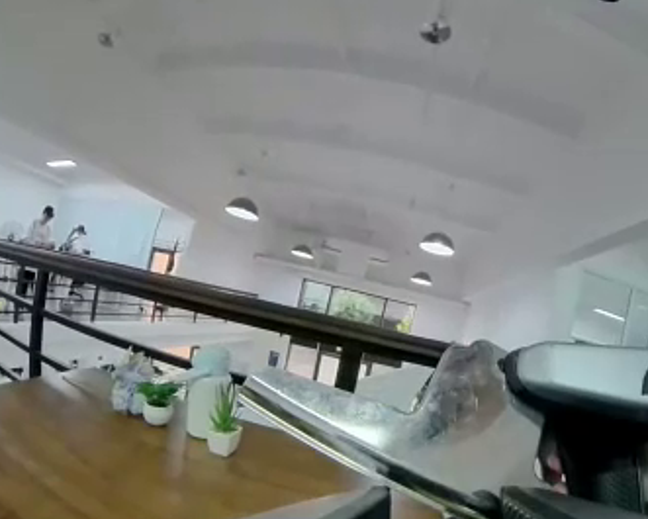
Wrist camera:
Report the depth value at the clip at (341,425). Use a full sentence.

Looking through the camera, the clip at (341,425) is about 10.7 cm away.

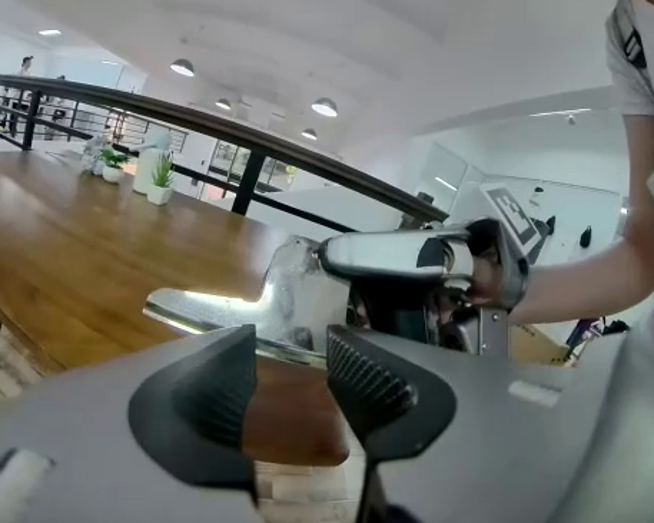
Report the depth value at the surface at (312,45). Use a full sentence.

Looking through the camera, the surface at (312,45) is about 264.6 cm away.

